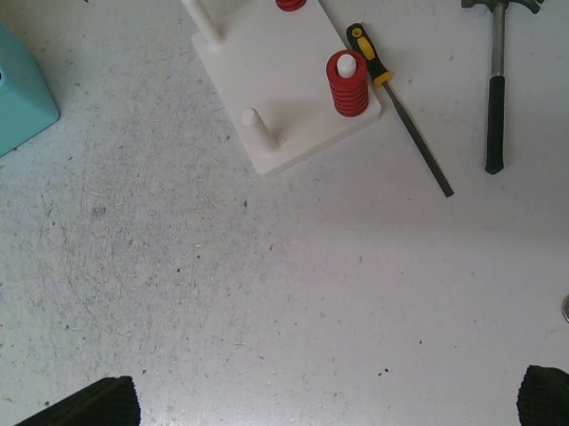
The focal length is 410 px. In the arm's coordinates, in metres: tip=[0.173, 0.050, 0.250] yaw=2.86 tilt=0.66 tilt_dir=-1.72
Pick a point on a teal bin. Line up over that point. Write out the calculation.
Teal bin: at (18, 105)
Spot straight below the gripper: (355, 345)
Gap right in the image ~ -0.292 m
Gap up in the image ~ 0.209 m
Image right, in the arm's axes = (cos(yaw), sin(yaw)) = (cos(2.86), sin(2.86)) = (-0.961, 0.278)
Image up, in the arm's axes = (-sin(yaw), cos(yaw)) = (-0.278, -0.961)
Move = gap right * image right + gap up * image up = -0.292 * (-0.961, 0.278) + 0.209 * (-0.278, -0.961) = (0.223, -0.282) m
New position = tip + move = (0.173, 0.050) + (0.223, -0.282) = (0.396, -0.232) m
Length of the move = sqrt(0.223**2 + (-0.282)**2) = 0.360 m
Lined up before moving (within 0.02 m)? 0.360 >= 0.02, so no
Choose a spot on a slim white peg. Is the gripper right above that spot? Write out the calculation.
Slim white peg: at (251, 120)
Spot straight below the gripper: (355, 345)
Gap right in the image ~ -0.069 m
Gap up in the image ~ 0.163 m
Image right, in the arm's axes = (cos(yaw), sin(yaw)) = (cos(2.86), sin(2.86)) = (-0.961, 0.278)
Image up, in the arm's axes = (-sin(yaw), cos(yaw)) = (-0.278, -0.961)
Move = gap right * image right + gap up * image up = -0.069 * (-0.961, 0.278) + 0.163 * (-0.278, -0.961) = (0.021, -0.176) m
New position = tip + move = (0.173, 0.050) + (0.021, -0.176) = (0.194, -0.126) m
Length of the move = sqrt(0.021**2 + (-0.176)**2) = 0.177 m
Lined up (within 0.02 m)? 0.177 >= 0.02, so no
